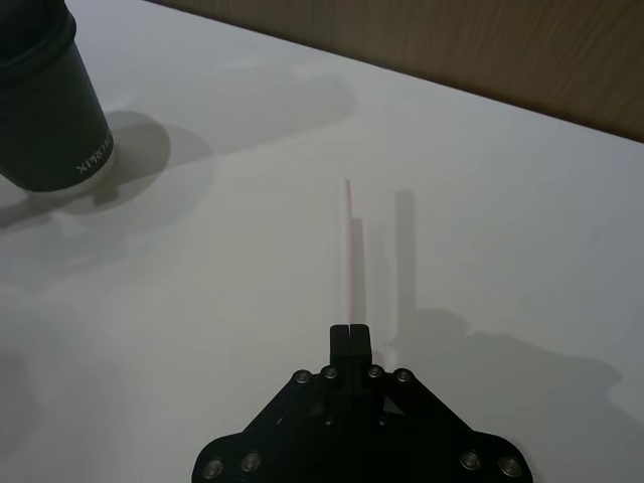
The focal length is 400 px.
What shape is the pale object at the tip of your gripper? Long, thin and straight
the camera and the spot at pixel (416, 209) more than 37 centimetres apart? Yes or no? No
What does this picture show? It shows my closed black gripper with a slim pale stick at its tip, over a white surface with a dark green cup-like container off to the left.
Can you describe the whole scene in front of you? My black gripper is closed at the bottom of the view, with a thin, pale pinkish stick that looks like a straw extending from its tip. Below it is a plain white surface with several soft shadows, and a dark green cup-like container stands at the upper left. A brown wood-grain surface runs along the top right.
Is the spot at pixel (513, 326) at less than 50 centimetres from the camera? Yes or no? Yes
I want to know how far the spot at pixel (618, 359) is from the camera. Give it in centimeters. Looks like 20.3 centimetres.
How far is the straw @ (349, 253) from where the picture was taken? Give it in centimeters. I'd say 23.0 centimetres.
